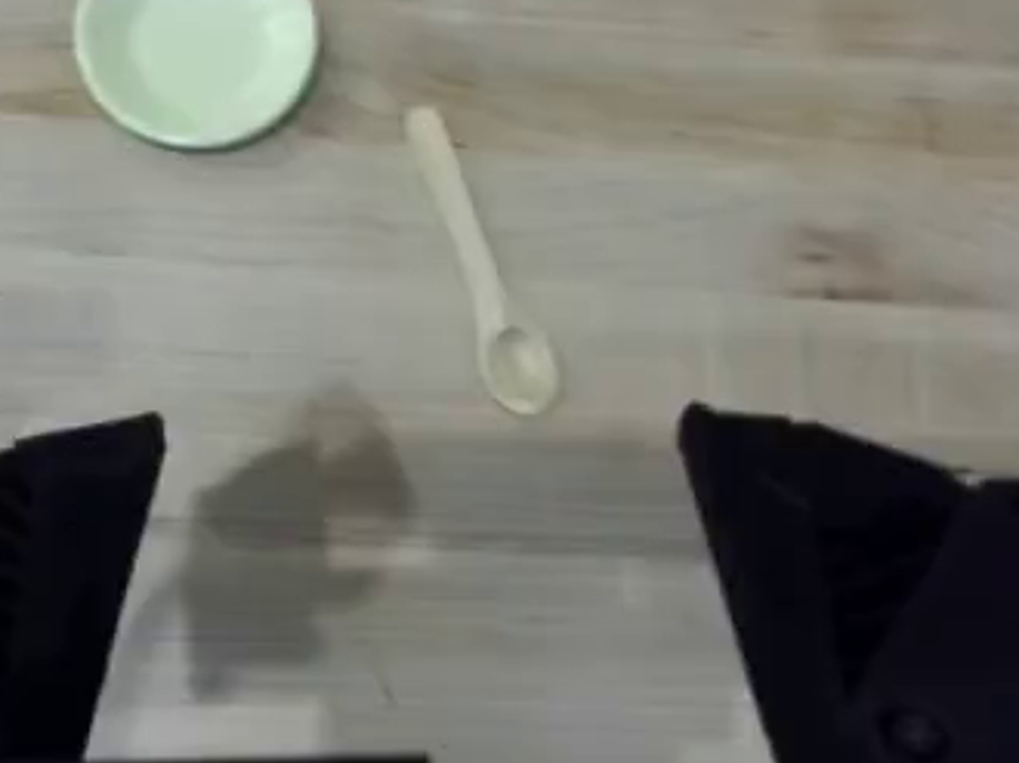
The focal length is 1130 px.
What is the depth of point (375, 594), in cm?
36.1
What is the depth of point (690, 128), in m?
0.398
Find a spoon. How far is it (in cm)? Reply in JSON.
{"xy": [480, 264], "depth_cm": 37.6}
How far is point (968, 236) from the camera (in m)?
0.401
